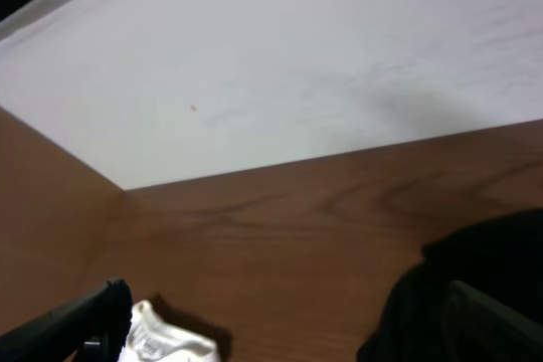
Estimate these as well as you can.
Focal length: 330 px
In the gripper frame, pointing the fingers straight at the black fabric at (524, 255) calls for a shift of 10.4 in right and 6.1 in down.
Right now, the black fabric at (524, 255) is 14.6 in from the gripper tips.
